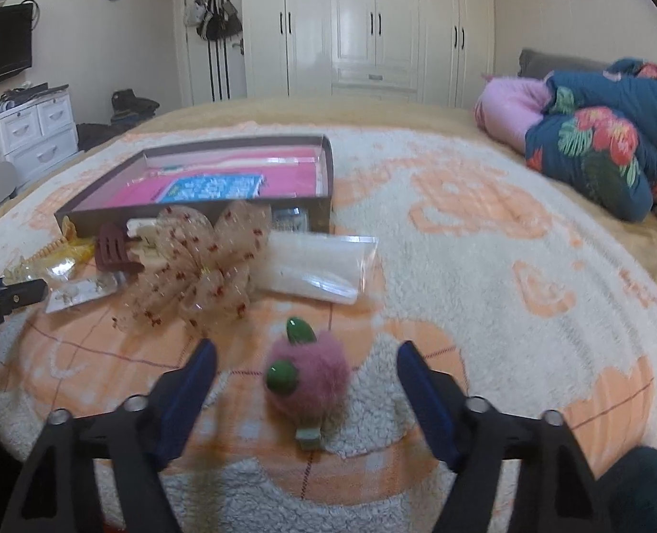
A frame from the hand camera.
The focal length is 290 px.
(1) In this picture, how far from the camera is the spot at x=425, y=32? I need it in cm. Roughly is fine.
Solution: I'd estimate 191 cm.
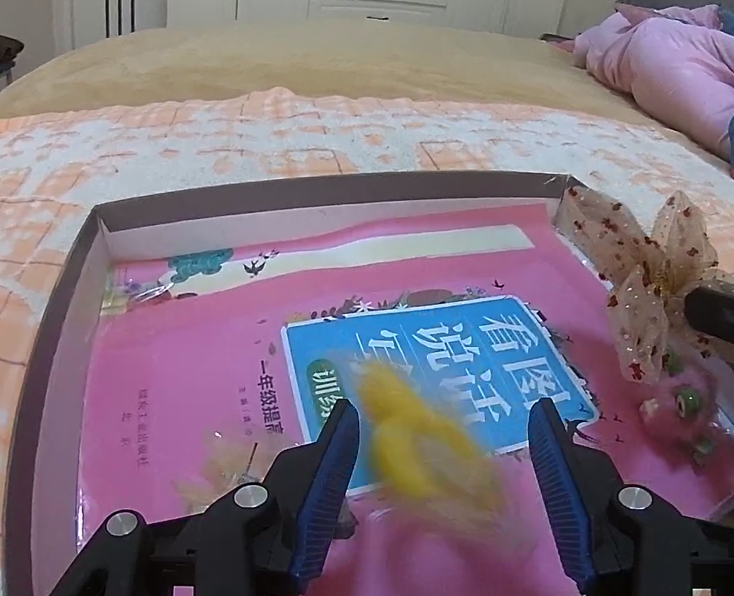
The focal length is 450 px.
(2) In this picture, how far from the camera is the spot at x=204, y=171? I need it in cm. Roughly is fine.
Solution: I'd estimate 32 cm.
